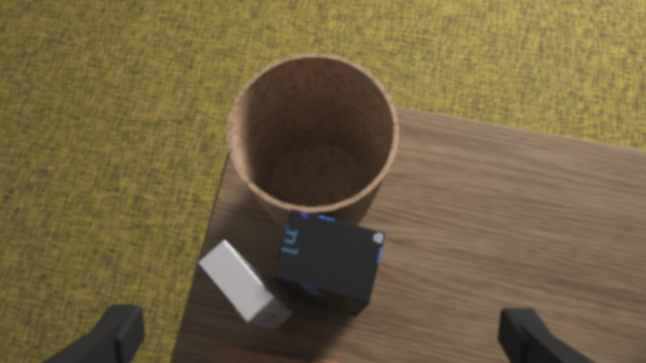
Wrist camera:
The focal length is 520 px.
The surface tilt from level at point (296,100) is 87 deg.
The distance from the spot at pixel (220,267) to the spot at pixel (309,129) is 0.148 metres.
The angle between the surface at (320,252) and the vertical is 90 deg.
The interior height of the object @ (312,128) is 0.112 metres.
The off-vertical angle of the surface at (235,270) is 90 deg.
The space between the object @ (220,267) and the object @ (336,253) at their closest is 0.005 metres.
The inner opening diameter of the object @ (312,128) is 0.081 metres.
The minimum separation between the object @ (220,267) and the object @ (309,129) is 0.027 metres.
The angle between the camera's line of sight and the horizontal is 73 deg.
